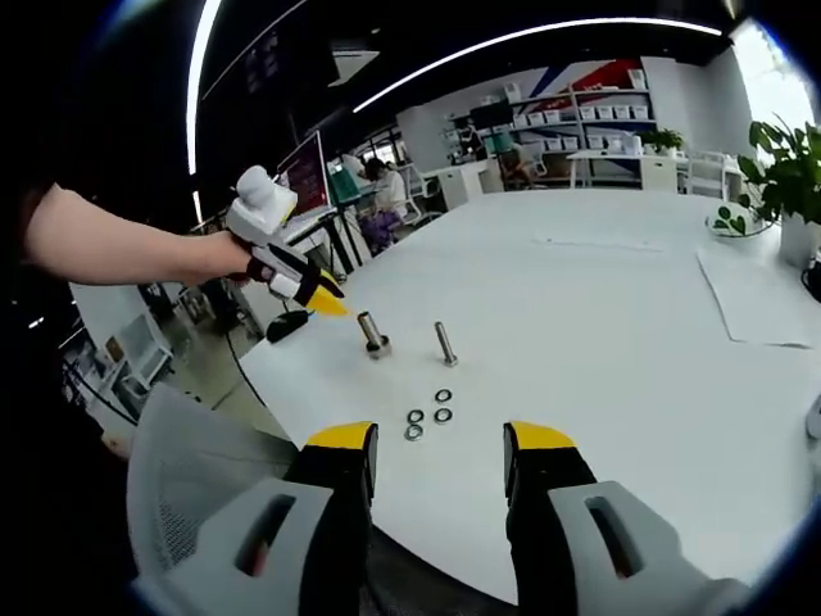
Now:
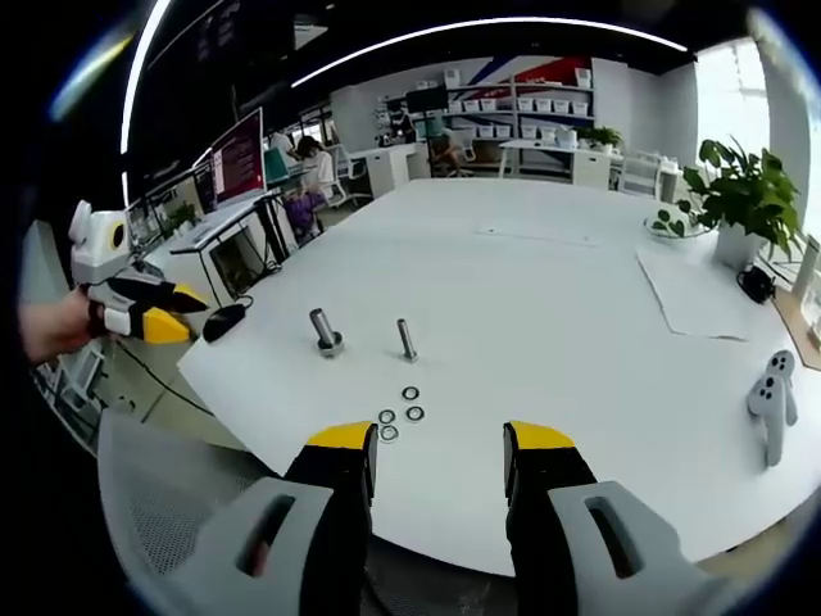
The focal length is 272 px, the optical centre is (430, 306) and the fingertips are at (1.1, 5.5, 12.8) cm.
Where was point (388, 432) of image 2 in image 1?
[413, 431]
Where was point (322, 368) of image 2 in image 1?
[368, 370]
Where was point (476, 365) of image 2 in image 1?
[513, 370]
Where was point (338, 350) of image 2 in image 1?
[384, 353]
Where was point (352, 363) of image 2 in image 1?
[395, 365]
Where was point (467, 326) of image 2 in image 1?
[511, 332]
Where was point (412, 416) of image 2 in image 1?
[440, 417]
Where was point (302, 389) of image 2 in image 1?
[345, 387]
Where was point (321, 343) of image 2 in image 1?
[369, 345]
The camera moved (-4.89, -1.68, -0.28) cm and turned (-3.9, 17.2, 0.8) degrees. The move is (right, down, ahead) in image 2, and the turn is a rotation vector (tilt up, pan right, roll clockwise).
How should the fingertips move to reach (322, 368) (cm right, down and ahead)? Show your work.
Same point in image 1: (368, 370)
Lens distortion: too large to triangulate
Depth by eye ≈ 33.0 cm
Right of the camera ≈ -14.2 cm
Down from the camera ≈ 8.2 cm
Offset = (right, down, depth) − fingertips = (-14.2, 8.2, 33.0) − (1.1, 5.5, 12.8) = (-15.3, 2.7, 20.2) cm
Between the fingers? no
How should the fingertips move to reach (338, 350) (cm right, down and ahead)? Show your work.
Same point in image 1: (384, 353)
Lens distortion: too large to triangulate
Depth by eye ≈ 34.4 cm
Right of the camera ≈ -12.4 cm
Down from the camera ≈ 5.9 cm
Offset = (right, down, depth) − fingertips = (-12.4, 5.9, 34.4) − (1.1, 5.5, 12.8) = (-13.5, 0.4, 21.6) cm
Between the fingers? no
